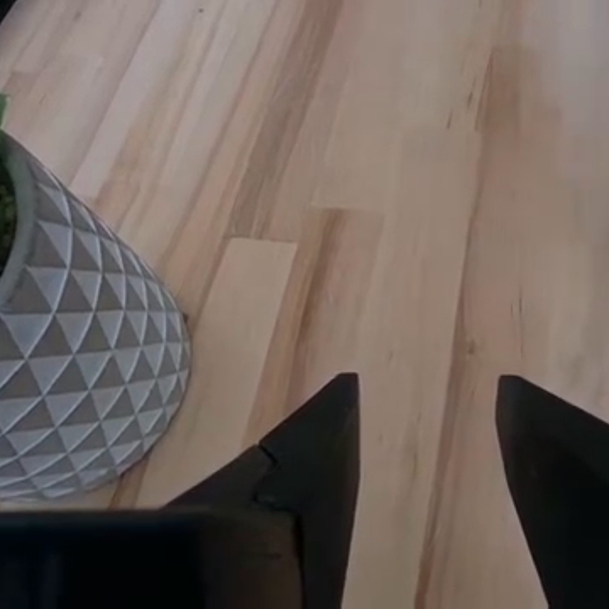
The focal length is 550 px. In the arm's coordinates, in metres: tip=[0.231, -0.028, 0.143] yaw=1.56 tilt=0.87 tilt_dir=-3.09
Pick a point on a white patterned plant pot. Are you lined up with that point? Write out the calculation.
White patterned plant pot: at (34, 413)
Where the gripper would land, going straight down: (429, 524)
Gap right in the image ≈ -0.138 m
Gap up in the image ≈ 0.027 m
Image right, in the arm's axes = (cos(yaw), sin(yaw)) = (cos(1.56), sin(1.56)) = (0.011, 1.000)
Image up, in the arm's axes = (-sin(yaw), cos(yaw)) = (-1.000, 0.011)
Move = gap right × image right + gap up × image up = -0.138 × (0.011, 1.000) + 0.027 × (-1.000, 0.011) = (-0.029, -0.138) m
New position = tip + move = (0.231, -0.028) + (-0.029, -0.138) = (0.202, -0.166) m
Distance to move = √((-0.029)² + (-0.138)²) = 0.141 m
Lined up (within 0.02 m)? 0.141 ≥ 0.02, so no
